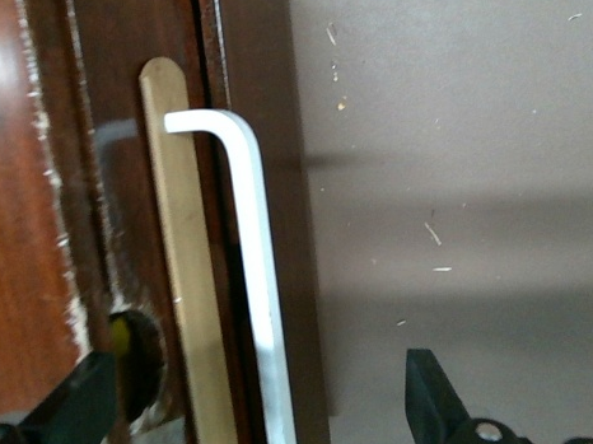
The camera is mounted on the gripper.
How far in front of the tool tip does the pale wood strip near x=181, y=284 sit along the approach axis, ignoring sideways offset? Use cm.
Approx. 1.6 centimeters.
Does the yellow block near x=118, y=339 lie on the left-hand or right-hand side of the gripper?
Left.
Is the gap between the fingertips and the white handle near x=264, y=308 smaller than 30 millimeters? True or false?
True.
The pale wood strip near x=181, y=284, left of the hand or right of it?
Left.
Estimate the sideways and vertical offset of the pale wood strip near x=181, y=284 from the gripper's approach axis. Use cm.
3.0 centimeters to the left, then 2.1 centimeters up.
